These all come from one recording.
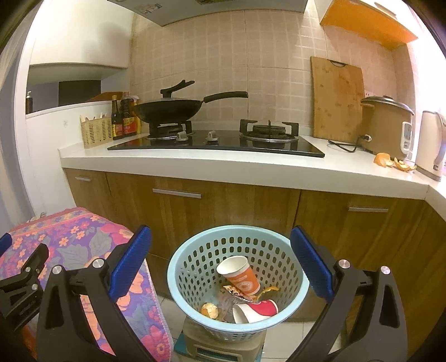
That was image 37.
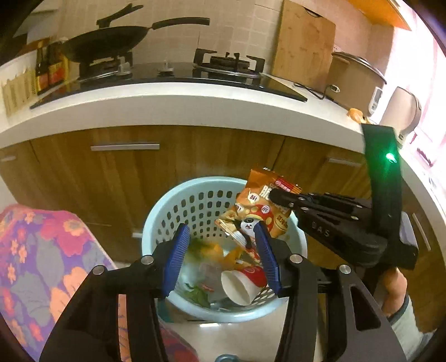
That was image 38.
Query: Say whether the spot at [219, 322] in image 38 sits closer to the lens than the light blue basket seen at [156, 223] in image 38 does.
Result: yes
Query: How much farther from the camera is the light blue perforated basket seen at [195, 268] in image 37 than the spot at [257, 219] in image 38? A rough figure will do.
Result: 159 mm
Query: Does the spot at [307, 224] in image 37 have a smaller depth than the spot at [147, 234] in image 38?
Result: no
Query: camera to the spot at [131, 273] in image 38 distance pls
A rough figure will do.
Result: around 66 mm
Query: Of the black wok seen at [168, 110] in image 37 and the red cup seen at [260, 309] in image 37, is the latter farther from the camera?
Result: no
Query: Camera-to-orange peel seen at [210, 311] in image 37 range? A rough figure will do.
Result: around 362 mm
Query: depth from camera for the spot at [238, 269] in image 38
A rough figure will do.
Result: around 294 mm
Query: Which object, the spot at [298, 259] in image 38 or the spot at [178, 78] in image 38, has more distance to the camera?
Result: the spot at [178, 78] in image 38
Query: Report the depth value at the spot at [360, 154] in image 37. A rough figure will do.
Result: around 453 mm
